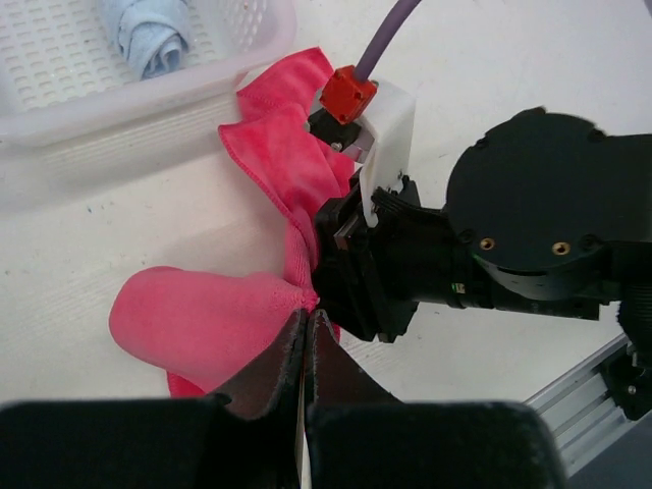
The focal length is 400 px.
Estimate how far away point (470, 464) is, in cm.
3.0
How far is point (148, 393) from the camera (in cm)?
33.0
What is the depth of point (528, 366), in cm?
42.4
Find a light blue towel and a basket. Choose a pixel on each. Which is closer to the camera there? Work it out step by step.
Light blue towel: pixel (148, 31), depth ≈ 29.4 cm
Basket: pixel (68, 87), depth ≈ 34.3 cm
Depths: 29.4 < 34.3
Closer to the camera: light blue towel
